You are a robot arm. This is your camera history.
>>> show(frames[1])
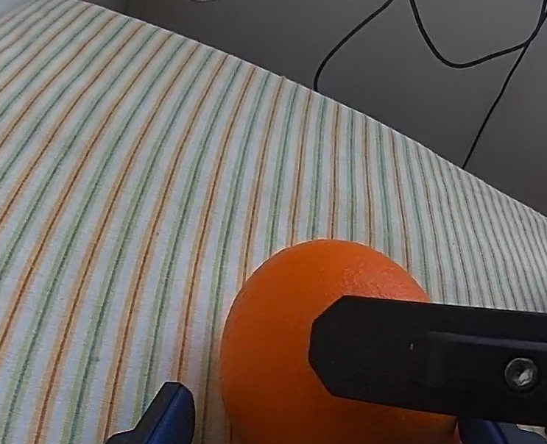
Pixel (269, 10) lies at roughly sixteen inches from the camera.
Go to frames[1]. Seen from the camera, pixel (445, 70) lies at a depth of seventeen inches.
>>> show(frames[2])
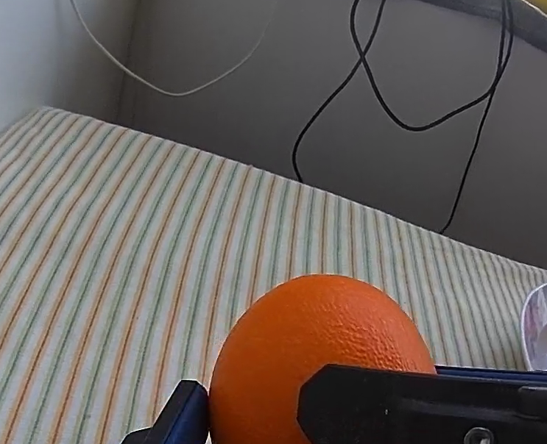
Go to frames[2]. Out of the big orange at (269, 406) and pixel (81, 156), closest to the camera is the big orange at (269, 406).
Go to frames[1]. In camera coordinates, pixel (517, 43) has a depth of sixteen inches.
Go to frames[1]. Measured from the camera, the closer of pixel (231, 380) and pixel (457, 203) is pixel (231, 380).
